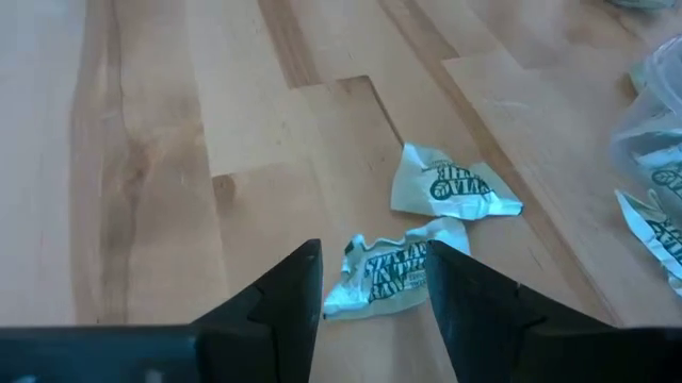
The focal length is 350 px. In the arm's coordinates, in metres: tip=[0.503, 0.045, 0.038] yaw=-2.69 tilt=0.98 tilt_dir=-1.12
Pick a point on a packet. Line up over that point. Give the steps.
Packet: pixel (375, 273)
Going straight down, the gripper lands at: (373, 274)
Offset right in the picture ≈ 0.001 m
Offset up in the picture ≈ 0.000 m
Picture right, in the arm's axes = (cos(yaw), sin(yaw)) = (cos(-2.69), sin(-2.69)) = (-0.900, -0.436)
Picture up, in the arm's axes = (-sin(yaw), cos(yaw)) = (0.436, -0.900)
Move = offset right * picture right + offset up * picture up = 0.001 * (-0.900, -0.436) + 0.000 * (0.436, -0.900) = (-0.001, 0.000) m
Target = tip + move = (0.503, 0.045) + (-0.001, 0.000) = (0.502, 0.045) m
Length of the move = sqrt((-0.001)^2 + 0.000^2) = 0.001 m
Lined up already (within 0.02 m)? 0.001 < 0.02, so yes
